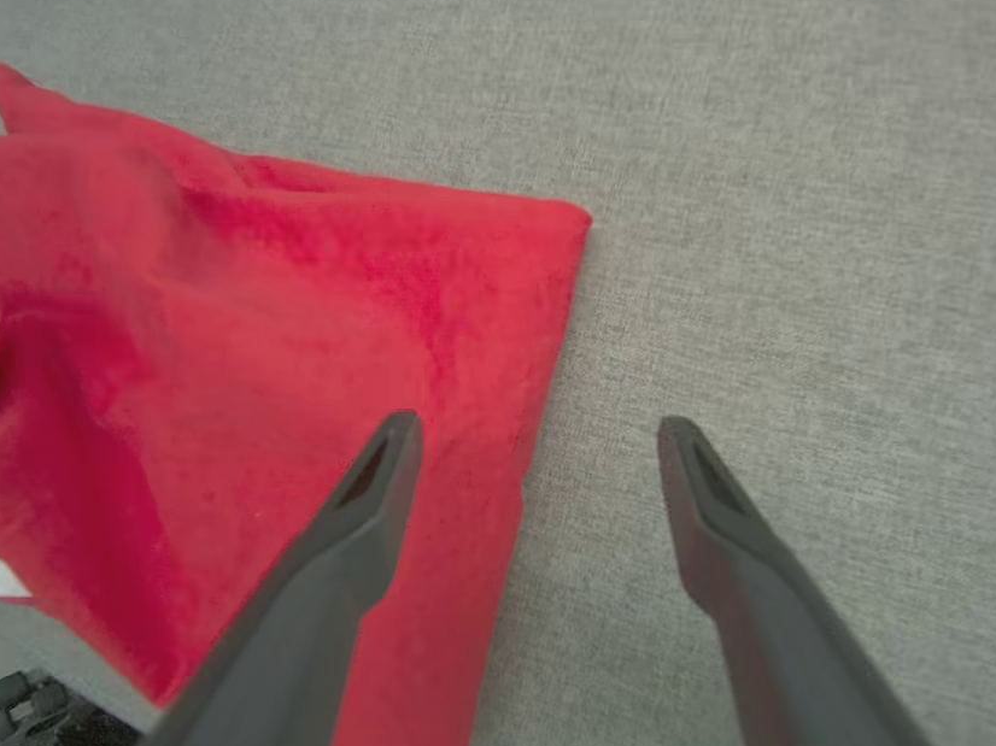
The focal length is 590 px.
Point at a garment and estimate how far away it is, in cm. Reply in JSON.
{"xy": [160, 324], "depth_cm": 14.3}
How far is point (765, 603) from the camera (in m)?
0.072
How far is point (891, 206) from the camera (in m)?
0.152
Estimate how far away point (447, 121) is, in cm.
19.0
